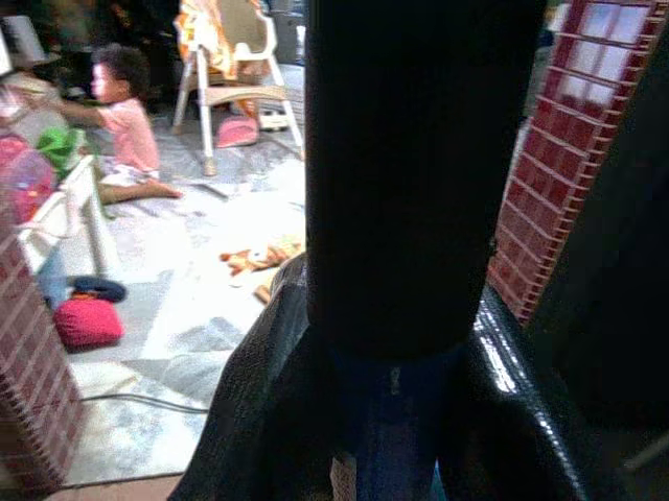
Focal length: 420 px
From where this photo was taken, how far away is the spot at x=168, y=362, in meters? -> 1.05 m
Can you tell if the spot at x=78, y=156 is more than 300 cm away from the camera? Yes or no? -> no
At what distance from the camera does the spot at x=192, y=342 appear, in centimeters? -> 111 cm
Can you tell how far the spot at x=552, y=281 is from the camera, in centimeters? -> 73 cm
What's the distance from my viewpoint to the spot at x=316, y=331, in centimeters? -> 6 cm
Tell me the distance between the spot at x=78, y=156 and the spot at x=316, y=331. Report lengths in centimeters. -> 118 cm
